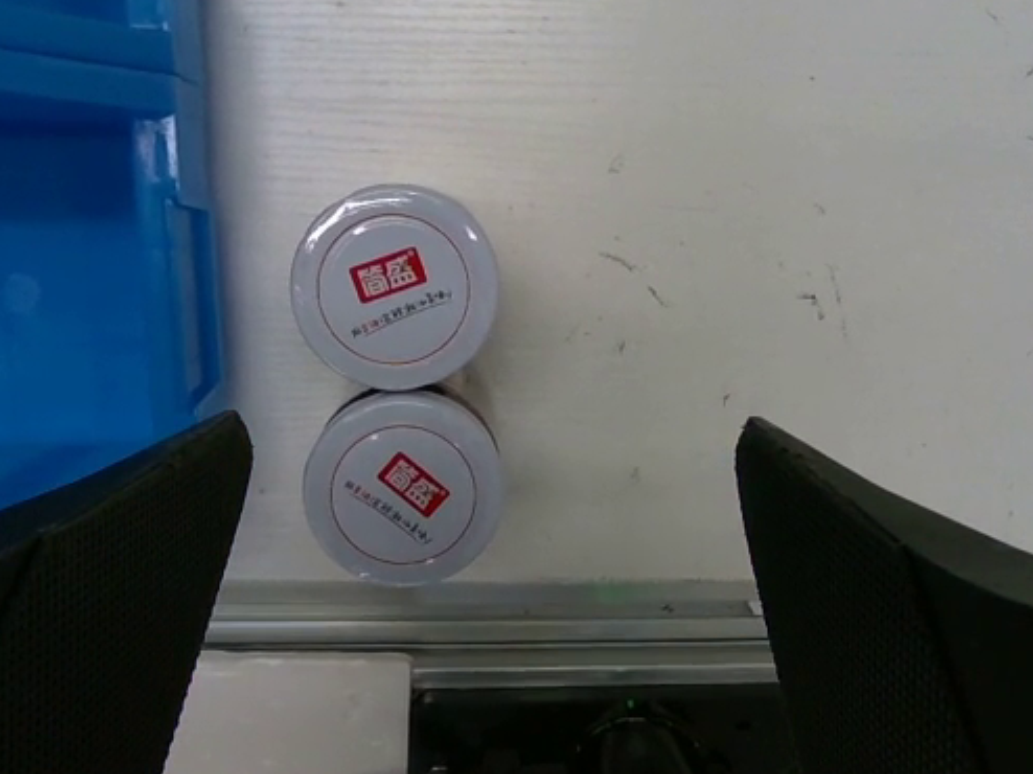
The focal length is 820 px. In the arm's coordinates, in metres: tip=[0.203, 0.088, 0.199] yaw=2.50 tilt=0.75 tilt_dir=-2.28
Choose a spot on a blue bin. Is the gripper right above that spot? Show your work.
Blue bin: pixel (38, 337)
Where the gripper would land: (483, 355)
Gap right in the image ≈ -0.175 m
Gap up in the image ≈ -0.006 m (as if seen from straight overhead; perspective puts the point's pixel above the landing spot)
Image right, in the arm's axes = (cos(yaw), sin(yaw)) = (cos(2.50), sin(2.50)) = (-0.801, 0.598)
Image up, in the arm's axes = (-sin(yaw), cos(yaw)) = (-0.598, -0.801)
Move = gap right × image right + gap up × image up = -0.175 × (-0.801, 0.598) + (-0.006) × (-0.598, -0.801) = (0.144, -0.100) m
Target = tip + move = (0.203, 0.088) + (0.144, -0.100) = (0.347, -0.012) m
Distance to move = √(0.144² + (-0.100)²) = 0.175 m
Lined up (within 0.02 m)? 0.175 ≥ 0.02, so no
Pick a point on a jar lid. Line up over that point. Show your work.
Jar lid: pixel (392, 264)
Where the gripper would land: (483, 355)
Gap right in the image ≈ -0.027 m
Gap up in the image ≈ 0.027 m
Image right, in the arm's axes = (cos(yaw), sin(yaw)) = (cos(2.50), sin(2.50)) = (-0.801, 0.598)
Image up, in the arm's axes = (-sin(yaw), cos(yaw)) = (-0.598, -0.801)
Move = gap right × image right + gap up × image up = -0.027 × (-0.801, 0.598) + 0.027 × (-0.598, -0.801) = (0.005, -0.038) m
Target = tip + move = (0.203, 0.088) + (0.005, -0.038) = (0.208, 0.050) m
Distance to move = √(0.005² + (-0.038)²) = 0.038 m
Lined up already (within 0.02 m)? 0.038 ≥ 0.02, so no
